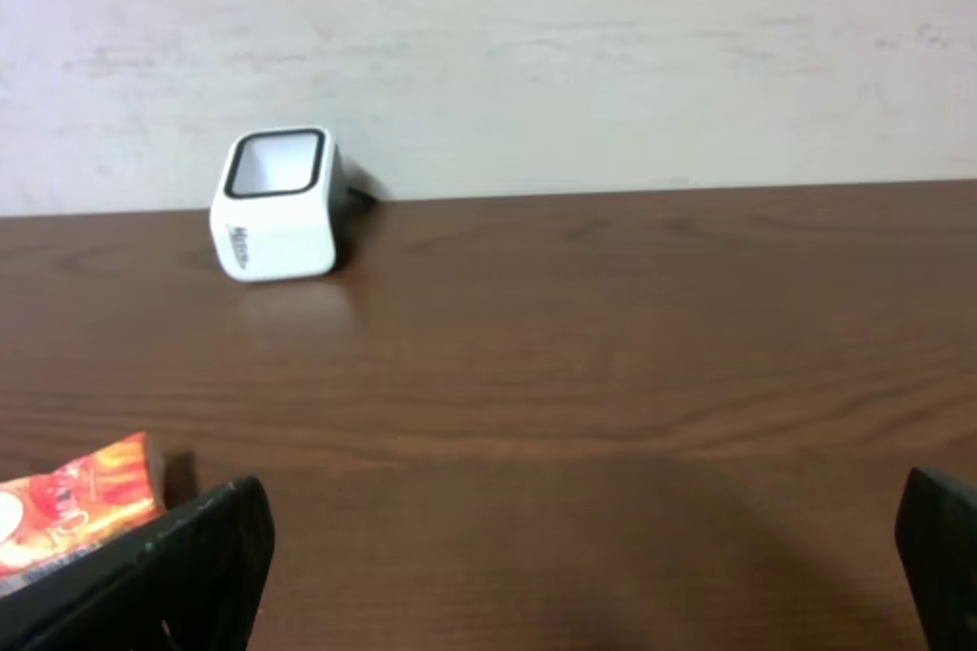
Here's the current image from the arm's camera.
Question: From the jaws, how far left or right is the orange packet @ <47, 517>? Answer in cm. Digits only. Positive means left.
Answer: 23.0

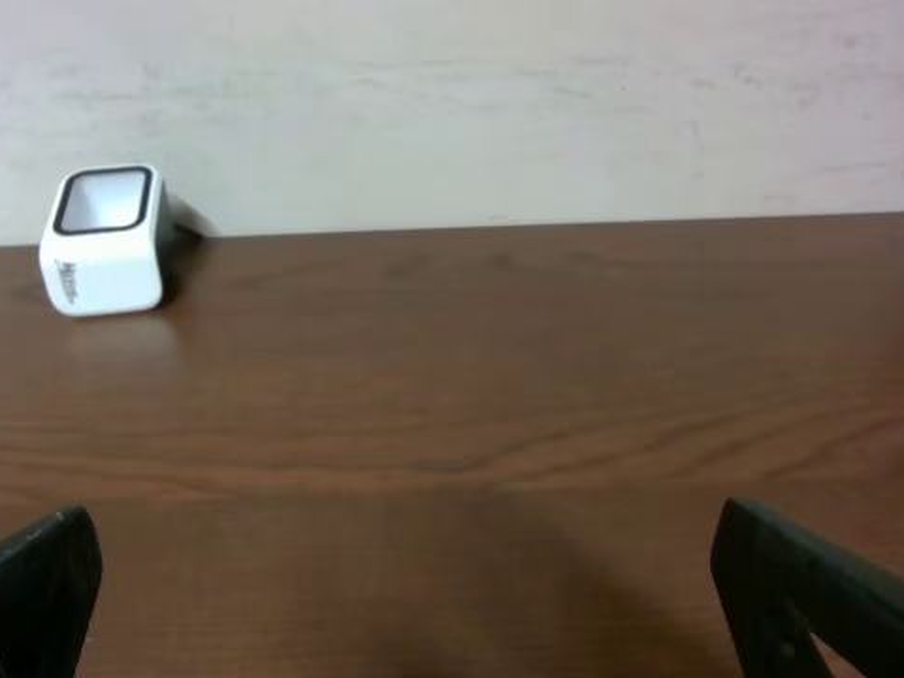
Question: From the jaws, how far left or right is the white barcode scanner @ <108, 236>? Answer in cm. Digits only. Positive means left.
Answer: 22.5

